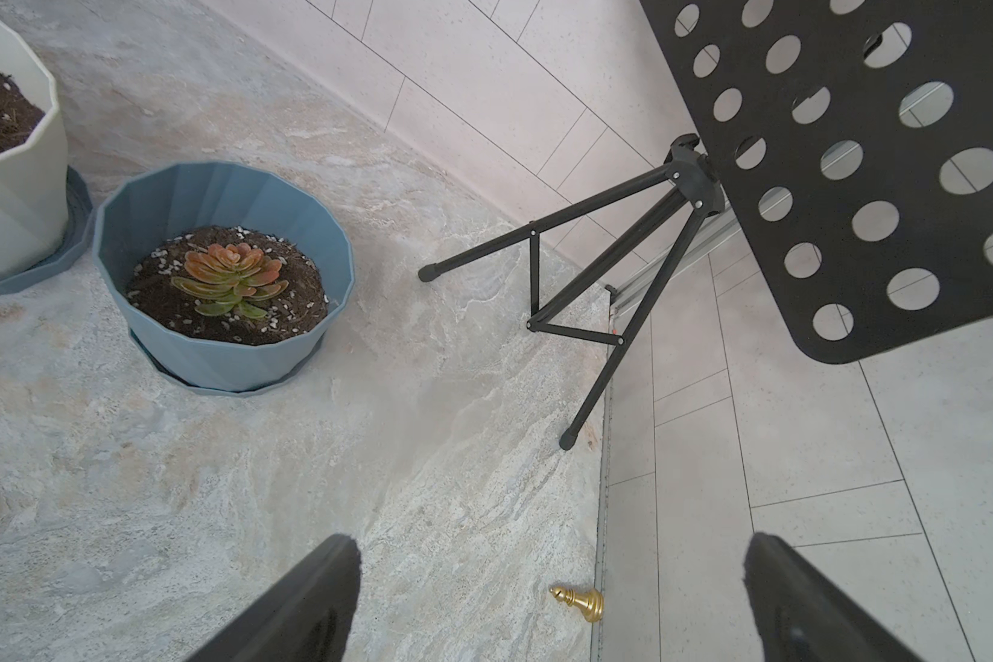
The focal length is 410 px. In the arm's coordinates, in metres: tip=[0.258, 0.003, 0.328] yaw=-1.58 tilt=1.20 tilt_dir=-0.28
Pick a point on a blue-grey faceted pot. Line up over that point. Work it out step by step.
Blue-grey faceted pot: pixel (178, 198)
Spot straight below the gripper: (308, 622)
Gap right in the picture ≈ -0.179 m
Gap up in the picture ≈ 0.224 m
Picture right, in the arm's axes = (cos(yaw), sin(yaw)) = (cos(-1.58), sin(-1.58)) = (-0.009, -1.000)
Picture up, in the arm's axes = (-sin(yaw), cos(yaw)) = (1.000, -0.009)
Move = gap right × picture right + gap up × picture up = -0.179 × (-0.009, -1.000) + 0.224 × (1.000, -0.009) = (0.226, 0.177) m
New position = tip + move = (0.258, 0.003) + (0.226, 0.177) = (0.484, 0.180) m
Length of the move = √(0.226² + 0.177²) = 0.287 m
Lined up already (within 0.02 m)? 0.287 ≥ 0.02, so no
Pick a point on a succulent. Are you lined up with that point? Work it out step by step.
Succulent: pixel (235, 273)
Spot straight below the gripper: (308, 622)
Gap right in the picture ≈ -0.130 m
Gap up in the picture ≈ 0.189 m
Picture right, in the arm's axes = (cos(yaw), sin(yaw)) = (cos(-1.58), sin(-1.58)) = (-0.009, -1.000)
Picture up, in the arm's axes = (-sin(yaw), cos(yaw)) = (1.000, -0.009)
Move = gap right × picture right + gap up × picture up = -0.130 × (-0.009, -1.000) + 0.189 × (1.000, -0.009) = (0.190, 0.128) m
New position = tip + move = (0.258, 0.003) + (0.190, 0.128) = (0.448, 0.131) m
Length of the move = √(0.190² + 0.128²) = 0.229 m
Lined up (within 0.02 m)? 0.229 ≥ 0.02, so no
